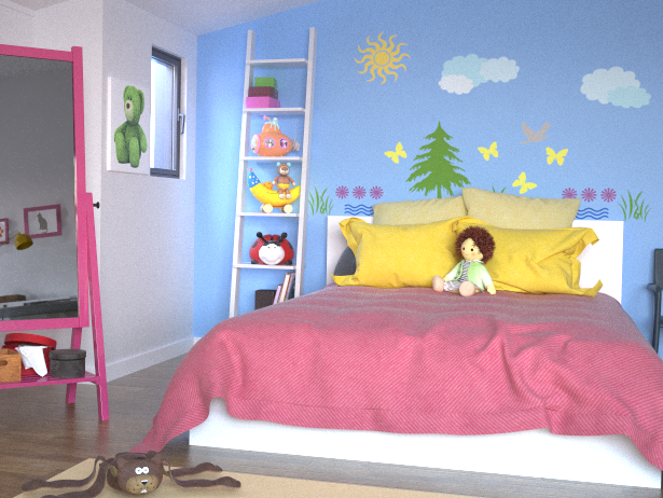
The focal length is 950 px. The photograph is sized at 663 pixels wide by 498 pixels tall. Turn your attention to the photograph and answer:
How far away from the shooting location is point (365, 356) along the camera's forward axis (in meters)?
3.19

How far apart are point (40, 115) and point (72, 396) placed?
1184 mm

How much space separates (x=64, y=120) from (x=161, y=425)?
1330 mm

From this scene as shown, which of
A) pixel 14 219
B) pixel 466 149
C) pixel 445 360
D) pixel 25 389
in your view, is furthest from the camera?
pixel 466 149

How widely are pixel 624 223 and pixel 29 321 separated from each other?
3.05m

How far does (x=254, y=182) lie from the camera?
204 inches

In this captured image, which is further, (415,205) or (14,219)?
(415,205)

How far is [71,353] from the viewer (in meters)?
3.66

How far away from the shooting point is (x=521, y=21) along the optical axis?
16.8ft

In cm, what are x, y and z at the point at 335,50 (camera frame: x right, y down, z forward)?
(2, -112, 535)

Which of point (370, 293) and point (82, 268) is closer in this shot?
point (82, 268)

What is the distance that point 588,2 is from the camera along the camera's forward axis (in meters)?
5.04

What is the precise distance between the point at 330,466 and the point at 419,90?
8.85 feet

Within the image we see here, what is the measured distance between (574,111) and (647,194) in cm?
57

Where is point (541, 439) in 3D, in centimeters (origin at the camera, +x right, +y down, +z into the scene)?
(66, 60, 307)

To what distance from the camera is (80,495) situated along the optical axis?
2584 millimetres

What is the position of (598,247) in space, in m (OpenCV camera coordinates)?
(1.36, -0.01, 4.99)

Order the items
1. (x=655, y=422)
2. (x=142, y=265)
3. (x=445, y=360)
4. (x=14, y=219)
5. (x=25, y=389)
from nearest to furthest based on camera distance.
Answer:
(x=655, y=422) → (x=445, y=360) → (x=14, y=219) → (x=25, y=389) → (x=142, y=265)

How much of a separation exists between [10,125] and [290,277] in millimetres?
1893

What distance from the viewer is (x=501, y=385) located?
306 centimetres

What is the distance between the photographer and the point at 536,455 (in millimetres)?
3077

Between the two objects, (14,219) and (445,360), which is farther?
(14,219)

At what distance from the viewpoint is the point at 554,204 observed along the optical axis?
4.90 m
